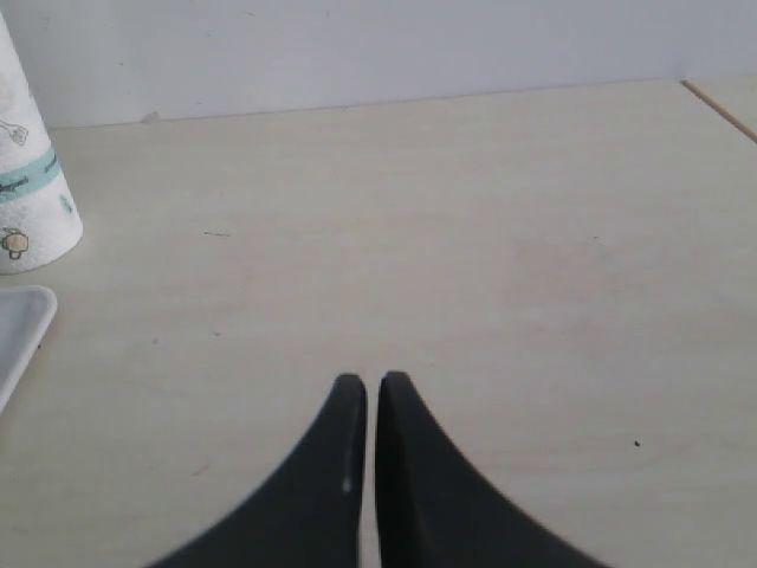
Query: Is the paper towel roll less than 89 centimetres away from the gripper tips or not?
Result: yep
